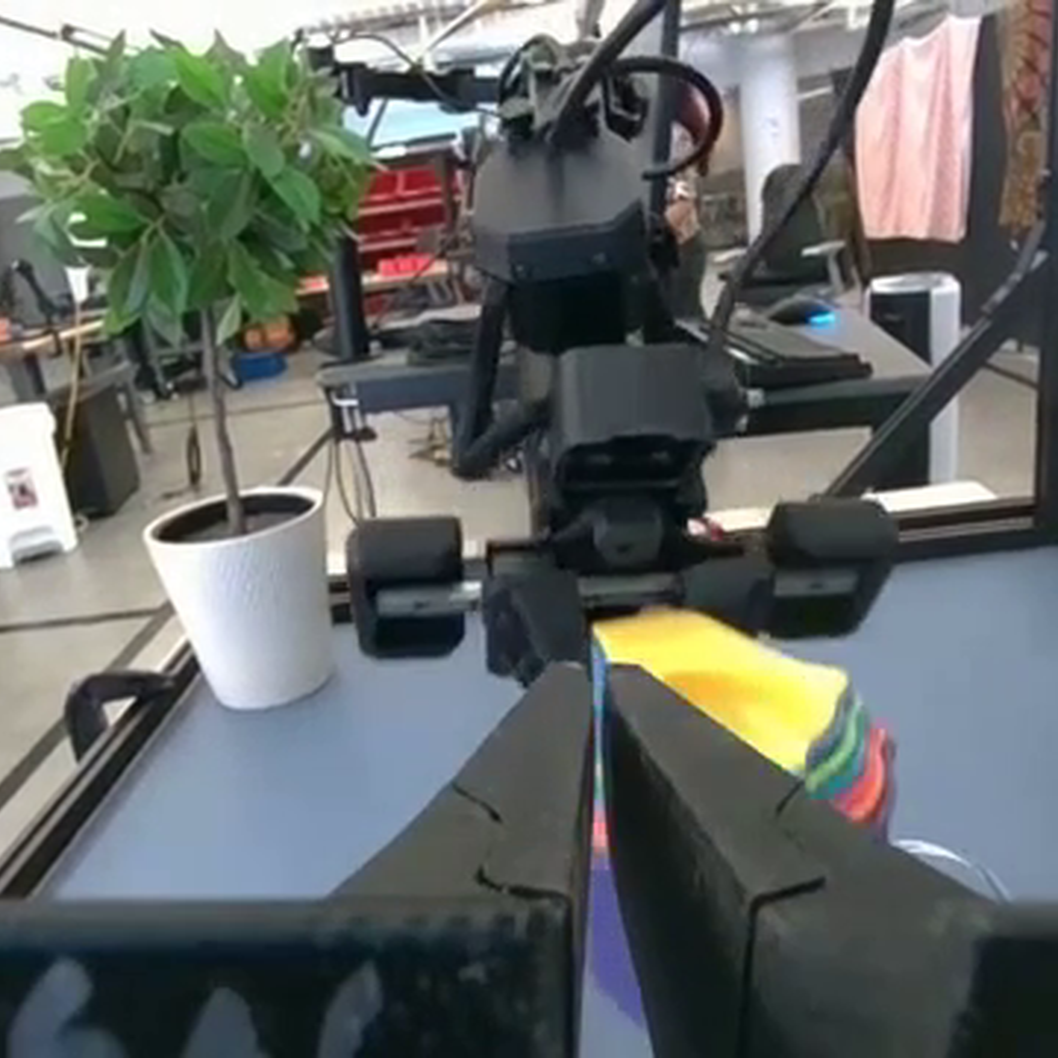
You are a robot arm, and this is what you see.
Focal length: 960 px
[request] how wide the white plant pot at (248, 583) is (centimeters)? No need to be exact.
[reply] Around 11 cm across.
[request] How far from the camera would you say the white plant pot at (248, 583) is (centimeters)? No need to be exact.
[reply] Roughly 66 cm from the viewpoint.
